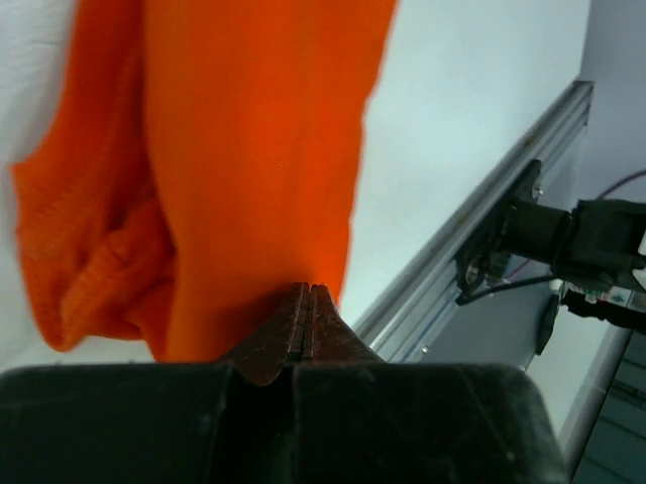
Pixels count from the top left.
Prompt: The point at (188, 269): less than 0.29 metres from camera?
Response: yes

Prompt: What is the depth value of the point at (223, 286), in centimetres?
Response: 12.6 centimetres

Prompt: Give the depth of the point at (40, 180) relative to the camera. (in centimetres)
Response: 12.5 centimetres

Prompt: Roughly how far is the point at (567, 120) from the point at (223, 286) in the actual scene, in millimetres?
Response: 599 millimetres

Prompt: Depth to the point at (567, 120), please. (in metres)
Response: 0.552 metres

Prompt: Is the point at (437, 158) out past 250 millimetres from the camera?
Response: yes

